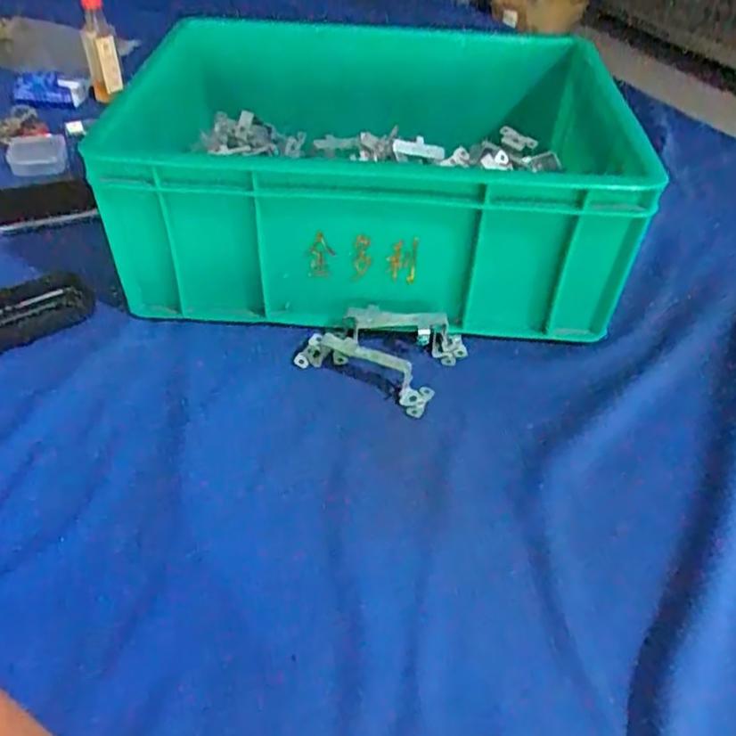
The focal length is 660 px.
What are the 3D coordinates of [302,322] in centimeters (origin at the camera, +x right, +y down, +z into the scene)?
(-5.4, -3.8, 54.6)

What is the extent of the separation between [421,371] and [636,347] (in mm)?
182

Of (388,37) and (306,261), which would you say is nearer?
(306,261)

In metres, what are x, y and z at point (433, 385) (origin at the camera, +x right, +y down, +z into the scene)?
(0.049, 0.013, 0.502)

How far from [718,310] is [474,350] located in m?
0.231

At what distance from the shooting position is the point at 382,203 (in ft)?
1.509

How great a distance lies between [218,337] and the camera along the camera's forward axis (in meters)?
0.535

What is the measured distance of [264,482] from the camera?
534 millimetres

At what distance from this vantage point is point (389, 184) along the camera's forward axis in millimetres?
445

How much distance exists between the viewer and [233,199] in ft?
1.511

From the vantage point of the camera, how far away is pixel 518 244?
48.5 centimetres

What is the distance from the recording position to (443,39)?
0.683 meters

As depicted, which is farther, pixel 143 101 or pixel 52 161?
pixel 52 161

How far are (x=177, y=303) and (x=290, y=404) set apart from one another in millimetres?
127

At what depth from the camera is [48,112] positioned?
766 mm

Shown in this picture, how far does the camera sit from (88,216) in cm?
62.1

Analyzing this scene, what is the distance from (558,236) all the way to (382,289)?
0.138 m

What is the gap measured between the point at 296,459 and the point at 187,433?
11.4cm

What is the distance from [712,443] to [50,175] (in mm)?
654

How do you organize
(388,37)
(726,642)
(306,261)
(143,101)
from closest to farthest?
(726,642), (306,261), (143,101), (388,37)

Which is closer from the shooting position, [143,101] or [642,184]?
[642,184]

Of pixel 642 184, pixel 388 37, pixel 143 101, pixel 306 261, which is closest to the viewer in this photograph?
pixel 642 184

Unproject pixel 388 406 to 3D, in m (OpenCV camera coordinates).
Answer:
(0.015, 0.028, 0.481)
